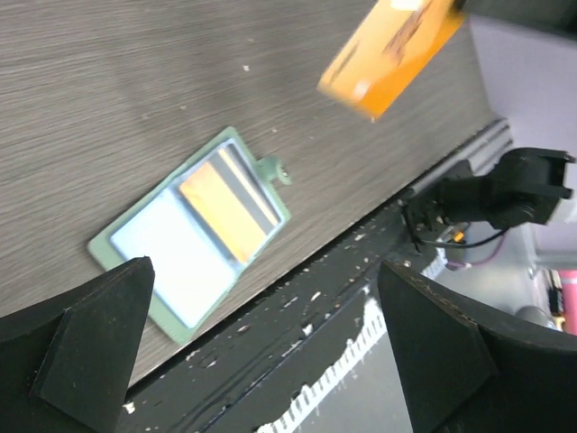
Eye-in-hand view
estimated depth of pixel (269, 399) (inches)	14
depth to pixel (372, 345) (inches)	18
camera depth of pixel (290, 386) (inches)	14
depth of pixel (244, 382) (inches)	13
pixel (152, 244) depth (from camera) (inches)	11
